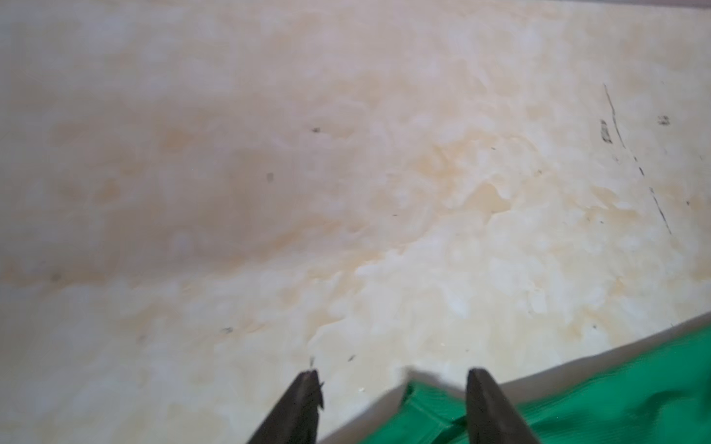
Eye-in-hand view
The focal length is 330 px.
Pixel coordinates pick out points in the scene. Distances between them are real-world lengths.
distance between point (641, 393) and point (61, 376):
14.6 inches
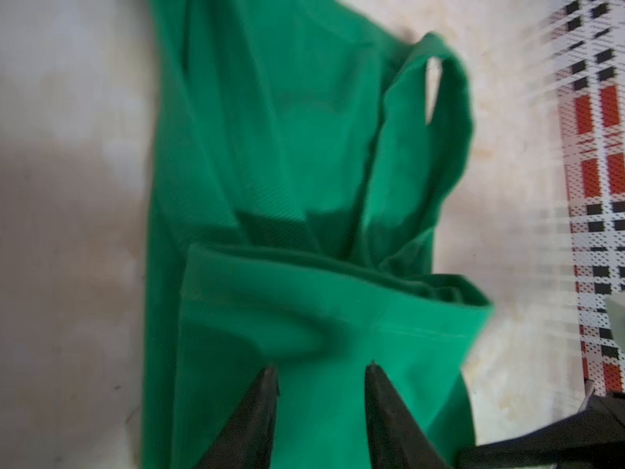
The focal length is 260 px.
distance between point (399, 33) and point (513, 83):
10.0 inches
